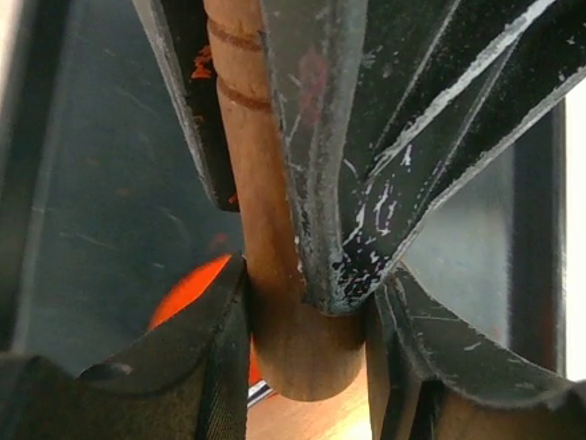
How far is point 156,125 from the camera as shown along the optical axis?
0.255 metres

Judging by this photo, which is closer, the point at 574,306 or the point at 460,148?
the point at 460,148

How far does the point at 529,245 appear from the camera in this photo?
26.5 centimetres

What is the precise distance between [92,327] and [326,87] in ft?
0.668

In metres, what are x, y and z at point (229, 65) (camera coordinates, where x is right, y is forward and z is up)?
(-0.010, 0.090, 0.024)

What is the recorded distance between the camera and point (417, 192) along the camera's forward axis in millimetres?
101

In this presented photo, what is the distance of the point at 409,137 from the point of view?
0.086 m

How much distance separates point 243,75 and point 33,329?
190mm

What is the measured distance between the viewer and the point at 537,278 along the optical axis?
0.261 meters

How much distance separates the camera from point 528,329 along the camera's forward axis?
0.856 feet

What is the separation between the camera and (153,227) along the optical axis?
0.250 meters

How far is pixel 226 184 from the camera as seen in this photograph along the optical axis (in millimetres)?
126

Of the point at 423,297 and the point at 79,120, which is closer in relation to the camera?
the point at 423,297

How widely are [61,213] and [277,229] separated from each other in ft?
0.541

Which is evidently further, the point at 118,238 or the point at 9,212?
the point at 118,238

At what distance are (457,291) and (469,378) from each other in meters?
0.201

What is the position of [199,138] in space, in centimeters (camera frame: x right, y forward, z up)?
(-1.9, 11.6, 1.6)

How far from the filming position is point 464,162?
0.101 m

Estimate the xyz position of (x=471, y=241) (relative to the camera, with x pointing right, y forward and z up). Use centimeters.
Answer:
(8.4, 26.8, -1.0)

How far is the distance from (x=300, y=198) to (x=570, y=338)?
23.0 centimetres

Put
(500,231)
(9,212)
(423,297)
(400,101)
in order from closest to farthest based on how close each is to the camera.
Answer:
(400,101) → (423,297) → (9,212) → (500,231)

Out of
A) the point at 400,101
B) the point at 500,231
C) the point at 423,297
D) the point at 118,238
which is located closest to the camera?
the point at 400,101

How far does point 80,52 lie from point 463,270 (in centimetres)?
19.9
